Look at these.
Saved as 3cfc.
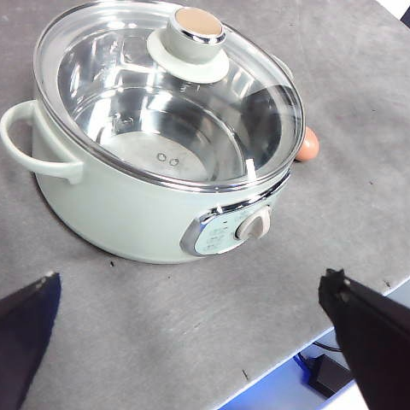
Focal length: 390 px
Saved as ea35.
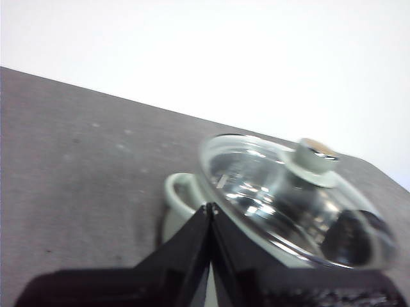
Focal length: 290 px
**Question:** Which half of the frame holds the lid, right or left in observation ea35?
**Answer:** right

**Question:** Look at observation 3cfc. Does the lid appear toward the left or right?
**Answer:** left

